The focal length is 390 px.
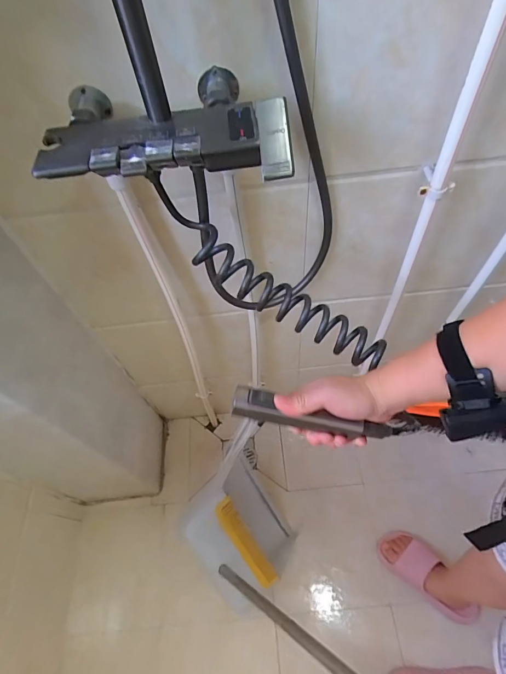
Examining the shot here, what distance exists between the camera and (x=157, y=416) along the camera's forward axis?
1238 mm

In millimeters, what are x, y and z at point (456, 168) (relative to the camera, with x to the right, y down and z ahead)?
(292, -242, 555)

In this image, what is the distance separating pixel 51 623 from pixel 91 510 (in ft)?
0.919

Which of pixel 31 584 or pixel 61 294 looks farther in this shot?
pixel 31 584

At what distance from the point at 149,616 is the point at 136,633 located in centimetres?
4.7

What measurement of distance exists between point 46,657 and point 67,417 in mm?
743

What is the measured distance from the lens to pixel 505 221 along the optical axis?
651mm

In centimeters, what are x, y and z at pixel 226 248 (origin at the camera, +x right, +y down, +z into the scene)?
(-3.5, -12.0, 52.0)

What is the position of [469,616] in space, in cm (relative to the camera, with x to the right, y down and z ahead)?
(53.0, 68.7, 95.0)

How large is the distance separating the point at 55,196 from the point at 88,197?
0.046 metres

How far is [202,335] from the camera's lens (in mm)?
889

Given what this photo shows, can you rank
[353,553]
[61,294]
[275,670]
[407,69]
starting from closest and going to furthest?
1. [407,69]
2. [61,294]
3. [275,670]
4. [353,553]

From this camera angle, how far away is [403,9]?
39.3 cm

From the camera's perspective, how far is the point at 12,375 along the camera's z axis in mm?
573

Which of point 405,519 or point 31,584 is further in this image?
point 405,519

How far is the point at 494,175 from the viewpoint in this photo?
57.0 cm

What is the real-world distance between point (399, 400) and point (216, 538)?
0.726 metres

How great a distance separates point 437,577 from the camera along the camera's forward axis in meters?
0.938

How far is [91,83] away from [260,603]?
34.92 inches

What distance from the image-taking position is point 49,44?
402 millimetres

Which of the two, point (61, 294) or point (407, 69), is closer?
point (407, 69)

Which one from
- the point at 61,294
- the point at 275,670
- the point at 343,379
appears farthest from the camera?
the point at 275,670

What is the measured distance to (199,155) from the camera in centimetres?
37.2
